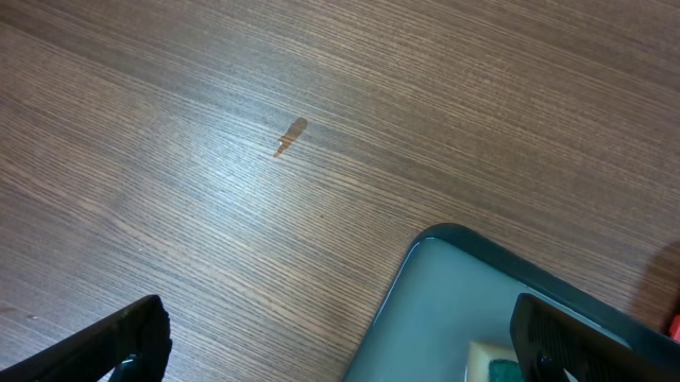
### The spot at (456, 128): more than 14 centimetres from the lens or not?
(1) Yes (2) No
1

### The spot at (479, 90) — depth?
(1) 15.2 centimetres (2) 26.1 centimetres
2

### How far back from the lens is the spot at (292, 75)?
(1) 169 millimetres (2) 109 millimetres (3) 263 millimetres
3

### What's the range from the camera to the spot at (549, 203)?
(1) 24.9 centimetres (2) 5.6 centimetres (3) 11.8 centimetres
1

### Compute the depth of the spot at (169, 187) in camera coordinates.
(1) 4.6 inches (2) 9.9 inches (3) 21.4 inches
2

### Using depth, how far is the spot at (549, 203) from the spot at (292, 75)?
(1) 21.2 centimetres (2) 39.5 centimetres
1

